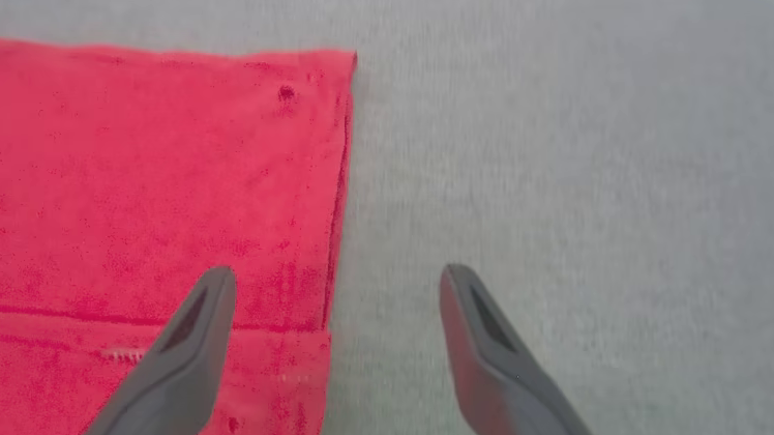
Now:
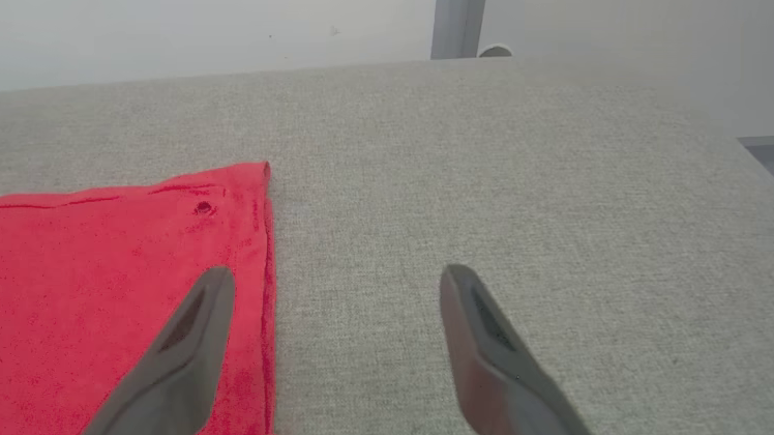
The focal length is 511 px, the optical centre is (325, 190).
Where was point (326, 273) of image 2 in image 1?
[395, 184]
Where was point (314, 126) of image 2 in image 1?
[405, 12]
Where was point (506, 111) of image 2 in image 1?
[617, 29]
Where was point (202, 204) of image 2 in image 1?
[285, 89]
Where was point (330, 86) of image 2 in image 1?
out of view
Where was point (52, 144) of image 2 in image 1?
out of view
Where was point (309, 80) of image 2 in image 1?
out of view
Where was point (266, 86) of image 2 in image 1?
out of view
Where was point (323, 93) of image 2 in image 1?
out of view
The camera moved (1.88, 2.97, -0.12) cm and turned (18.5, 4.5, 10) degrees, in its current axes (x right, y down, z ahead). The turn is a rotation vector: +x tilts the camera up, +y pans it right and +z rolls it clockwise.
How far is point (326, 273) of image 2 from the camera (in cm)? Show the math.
Same point in image 1: (395, 184)
Lens distortion: small
Corrected for the turn = (395, 184) rotated by (-18.5, -4.5, -10) degrees = (369, 344)
Parallax in y = 344 - 273 = 71 px
Pixels from centre = 344 - 190 = 154 px
Depth = (focal length * move down - pixels from centre * move ahead) / parallax = (511 * 2.97 - 154 * (-0.12)) / 71 = (1517.67 - (-18.48)) / 71 = 1536.15 / 71 = 21.6 cm
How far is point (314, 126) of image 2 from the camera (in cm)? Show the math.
Same point in image 1: (405, 12)
Lens distortion: small
Corrected for the turn = (405, 12) rotated by (-18.5, -4.5, -10) degrees = (345, 177)
Parallax in y = 177 - 126 = 51 px
Pixels from centre = 177 - 190 = -13 px
Depth = (focal length * move down - pixels from centre * move ahead) / parallax = (511 * 2.97 - (-13) * (-0.12)) / 51 = (1517.67 - 1.56) / 51 = 1516.11 / 51 = 29.7 cm
